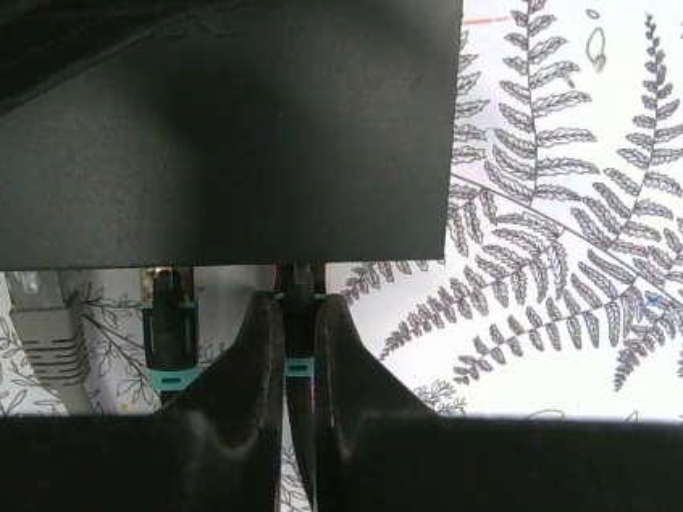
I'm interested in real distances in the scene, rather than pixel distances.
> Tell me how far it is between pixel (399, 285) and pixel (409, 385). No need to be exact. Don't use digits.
Thirty millimetres.
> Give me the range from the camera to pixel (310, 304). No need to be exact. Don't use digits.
One hundred thirty-eight millimetres.
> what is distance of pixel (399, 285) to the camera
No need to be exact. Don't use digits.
One hundred sixty millimetres.
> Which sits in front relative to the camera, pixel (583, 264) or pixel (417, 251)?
Pixel (417, 251).
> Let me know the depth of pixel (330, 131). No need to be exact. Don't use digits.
One hundred eighteen millimetres.
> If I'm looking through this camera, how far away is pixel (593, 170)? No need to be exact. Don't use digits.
One hundred fifty-four millimetres.
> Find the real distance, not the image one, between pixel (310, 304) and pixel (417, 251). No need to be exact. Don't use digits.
Twenty-six millimetres.
